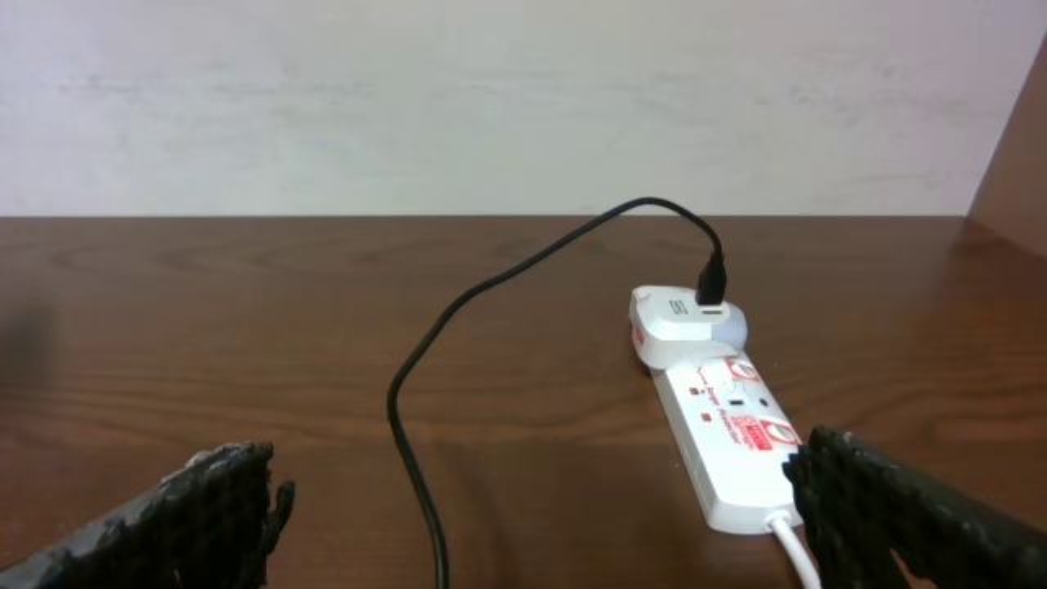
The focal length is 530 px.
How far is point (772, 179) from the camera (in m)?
0.603
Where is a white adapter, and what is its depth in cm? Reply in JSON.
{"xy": [732, 431], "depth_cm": 29.8}
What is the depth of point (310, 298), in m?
0.462
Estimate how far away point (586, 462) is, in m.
0.310
